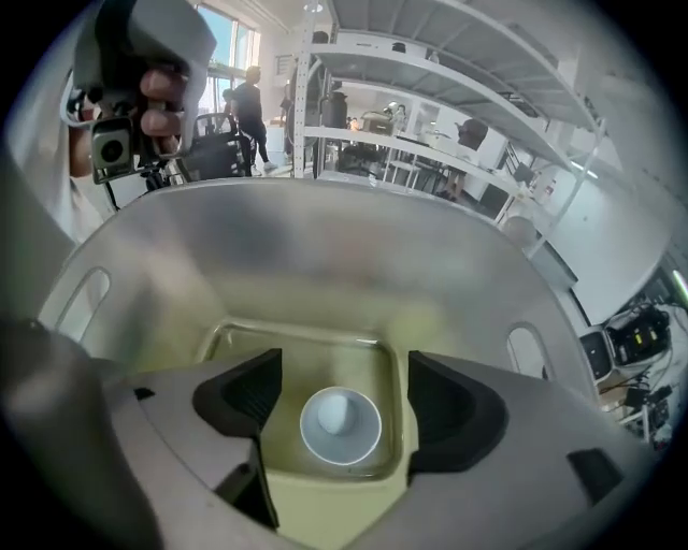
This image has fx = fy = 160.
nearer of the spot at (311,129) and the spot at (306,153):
the spot at (311,129)
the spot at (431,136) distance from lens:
67.3 cm
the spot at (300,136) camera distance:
70.3 cm
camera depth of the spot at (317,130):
68.4 cm
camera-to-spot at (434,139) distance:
65.3 cm
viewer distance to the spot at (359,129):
67.6 cm
